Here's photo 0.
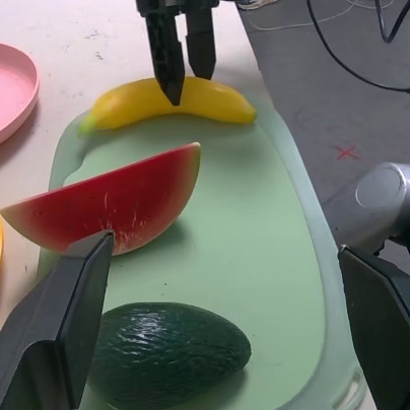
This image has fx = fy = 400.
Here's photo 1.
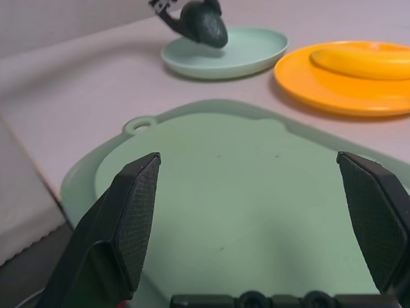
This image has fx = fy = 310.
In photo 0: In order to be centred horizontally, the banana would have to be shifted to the right.
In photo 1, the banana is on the right.
